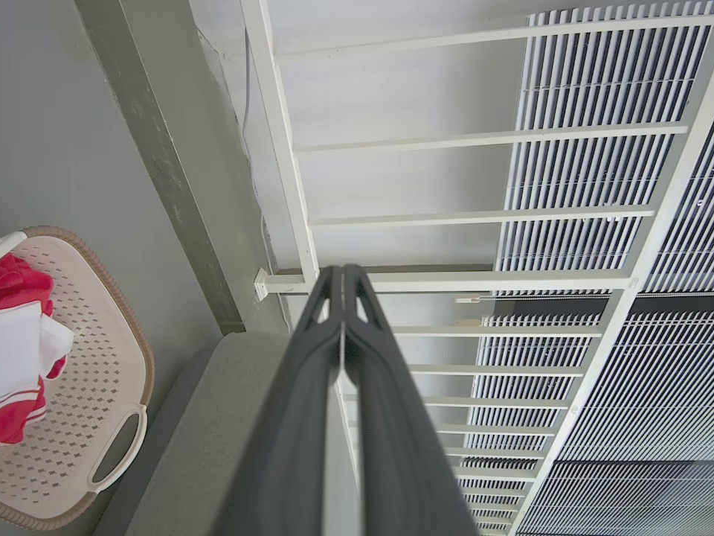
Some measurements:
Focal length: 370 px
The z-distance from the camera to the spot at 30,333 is 368 millimetres.
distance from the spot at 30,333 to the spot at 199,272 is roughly 465 millimetres
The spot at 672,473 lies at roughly 1525 millimetres from the camera.
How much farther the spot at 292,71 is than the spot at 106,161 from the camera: 326 millimetres.
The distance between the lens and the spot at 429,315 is 1249 millimetres.
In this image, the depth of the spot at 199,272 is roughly 829 millimetres.
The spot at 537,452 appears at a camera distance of 1423 millimetres.
